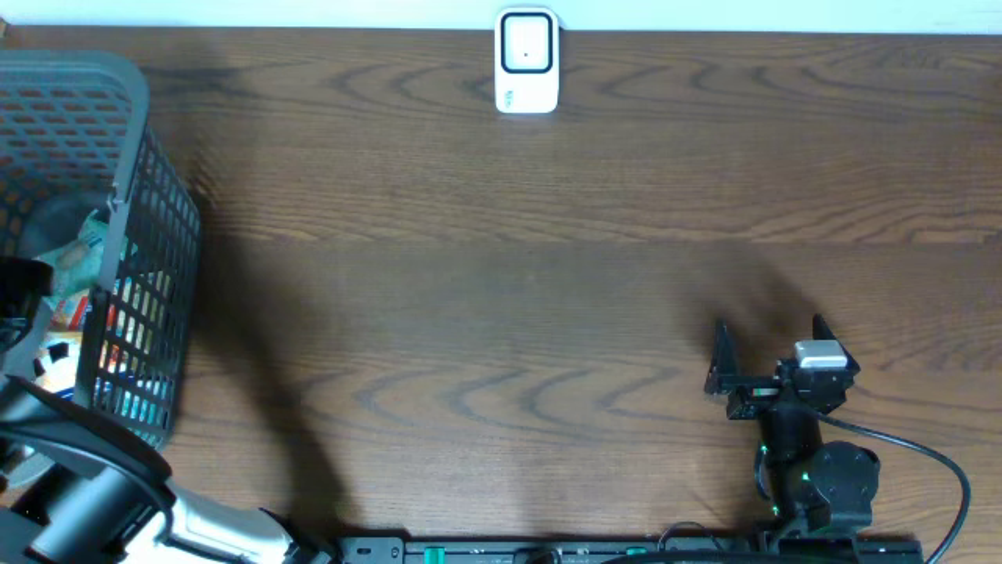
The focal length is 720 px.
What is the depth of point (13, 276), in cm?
69.4
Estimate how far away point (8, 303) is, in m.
0.689
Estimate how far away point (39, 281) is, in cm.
71.5
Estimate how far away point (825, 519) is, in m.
0.592
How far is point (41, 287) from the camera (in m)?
0.712
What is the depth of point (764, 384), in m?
0.697
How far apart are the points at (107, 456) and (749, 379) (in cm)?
55.1
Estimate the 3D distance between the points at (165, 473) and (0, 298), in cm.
33.9
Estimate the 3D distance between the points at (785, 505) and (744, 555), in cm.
8.2
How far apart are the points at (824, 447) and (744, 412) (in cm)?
12.5
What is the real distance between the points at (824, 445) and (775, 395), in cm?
9.3
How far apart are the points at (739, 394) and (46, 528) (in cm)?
58.0
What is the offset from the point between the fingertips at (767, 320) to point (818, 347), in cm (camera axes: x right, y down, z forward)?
5.1, 2.8, -0.7
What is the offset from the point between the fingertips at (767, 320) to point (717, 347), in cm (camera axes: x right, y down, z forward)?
-5.5, 2.8, -0.4
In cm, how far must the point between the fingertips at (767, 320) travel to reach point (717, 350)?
6.3
